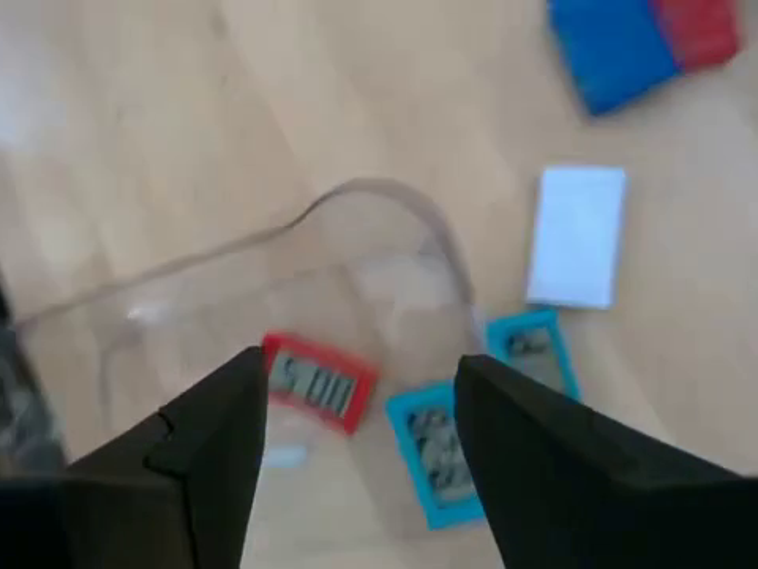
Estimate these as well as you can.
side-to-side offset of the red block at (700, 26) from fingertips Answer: 15.4 cm to the right.
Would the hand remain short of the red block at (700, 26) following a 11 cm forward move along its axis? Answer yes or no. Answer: Yes.
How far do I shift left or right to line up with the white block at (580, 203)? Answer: 10.5 cm to the right.
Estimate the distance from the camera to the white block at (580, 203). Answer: About 22.4 cm.
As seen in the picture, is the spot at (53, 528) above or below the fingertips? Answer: Below.
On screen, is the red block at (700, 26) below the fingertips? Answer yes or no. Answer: No.
